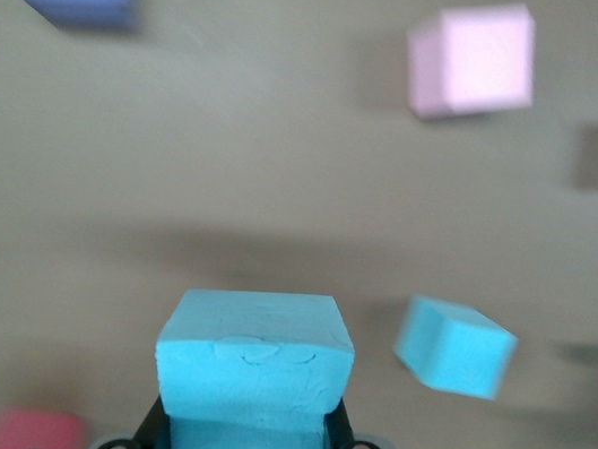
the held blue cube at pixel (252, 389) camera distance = 144 millimetres.
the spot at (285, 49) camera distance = 344 millimetres.
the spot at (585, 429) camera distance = 472 millimetres.
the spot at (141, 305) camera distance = 358 millimetres.
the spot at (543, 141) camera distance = 400 millimetres.
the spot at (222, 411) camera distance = 146 millimetres.
